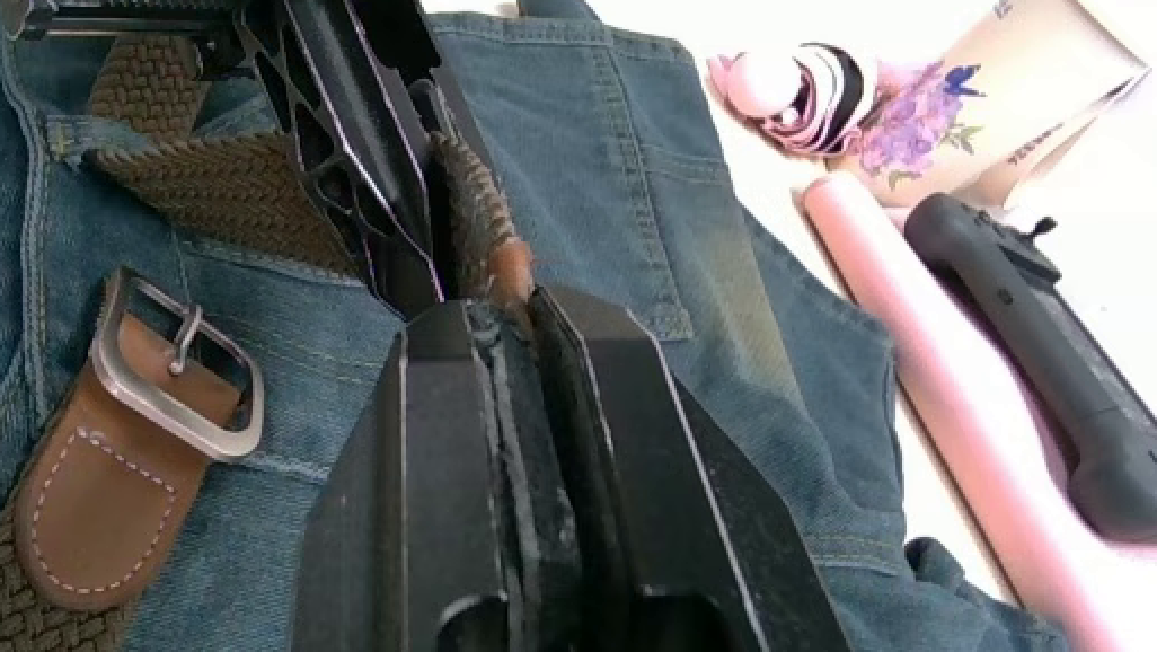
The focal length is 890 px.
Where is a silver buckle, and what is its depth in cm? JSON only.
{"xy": [226, 443], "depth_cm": 18.6}
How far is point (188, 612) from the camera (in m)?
0.180
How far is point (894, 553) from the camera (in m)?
0.301
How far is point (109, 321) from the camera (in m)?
0.185
